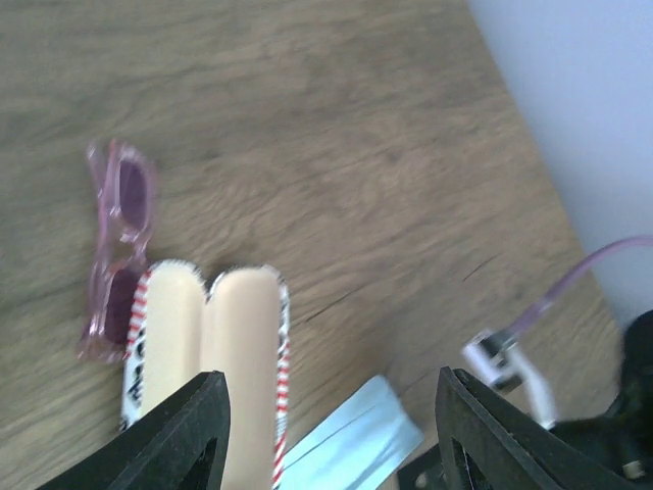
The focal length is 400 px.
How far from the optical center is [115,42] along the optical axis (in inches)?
12.14

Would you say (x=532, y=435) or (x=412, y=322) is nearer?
(x=532, y=435)

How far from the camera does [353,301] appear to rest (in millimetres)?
363

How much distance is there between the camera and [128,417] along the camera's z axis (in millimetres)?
224

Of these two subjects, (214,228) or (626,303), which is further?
(626,303)

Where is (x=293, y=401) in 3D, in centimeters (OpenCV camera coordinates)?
(-3.0, 12.2, 31.7)

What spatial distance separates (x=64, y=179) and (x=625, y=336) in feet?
1.167

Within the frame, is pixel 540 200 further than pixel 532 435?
Yes

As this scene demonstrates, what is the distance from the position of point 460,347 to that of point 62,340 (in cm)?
34.8

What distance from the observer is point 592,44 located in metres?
0.495

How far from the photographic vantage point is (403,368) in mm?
374

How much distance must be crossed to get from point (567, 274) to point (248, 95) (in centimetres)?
45.1

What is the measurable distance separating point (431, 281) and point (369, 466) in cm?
18.2

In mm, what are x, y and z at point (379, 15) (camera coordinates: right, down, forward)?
(56, -268, 457)

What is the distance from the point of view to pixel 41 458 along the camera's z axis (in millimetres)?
237

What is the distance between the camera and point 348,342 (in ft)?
1.153

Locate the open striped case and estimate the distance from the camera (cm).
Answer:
(209,348), 29.5 cm

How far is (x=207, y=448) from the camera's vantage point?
8.1 cm
